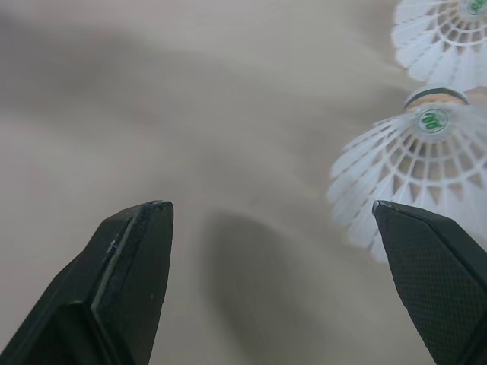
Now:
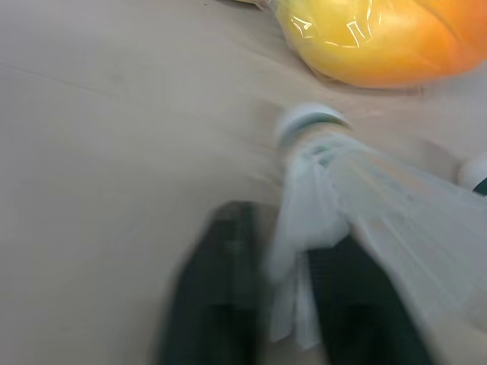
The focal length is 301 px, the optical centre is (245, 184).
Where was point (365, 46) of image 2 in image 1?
out of view
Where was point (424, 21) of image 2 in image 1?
out of view
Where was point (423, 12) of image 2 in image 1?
out of view
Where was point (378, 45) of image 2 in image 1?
out of view
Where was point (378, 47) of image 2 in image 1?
out of view
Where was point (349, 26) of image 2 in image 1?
out of view
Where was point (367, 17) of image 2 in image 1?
out of view
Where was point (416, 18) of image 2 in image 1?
out of view
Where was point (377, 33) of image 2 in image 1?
out of view
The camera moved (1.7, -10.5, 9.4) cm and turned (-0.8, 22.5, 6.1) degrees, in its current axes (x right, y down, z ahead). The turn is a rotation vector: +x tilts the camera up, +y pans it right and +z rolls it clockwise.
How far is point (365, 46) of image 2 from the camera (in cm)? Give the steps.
Same point in image 1: out of view, so can't triangulate
Depth ~ 11.1 cm
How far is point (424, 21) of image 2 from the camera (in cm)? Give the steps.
Same point in image 1: out of view, so can't triangulate
Depth ~ 10.7 cm
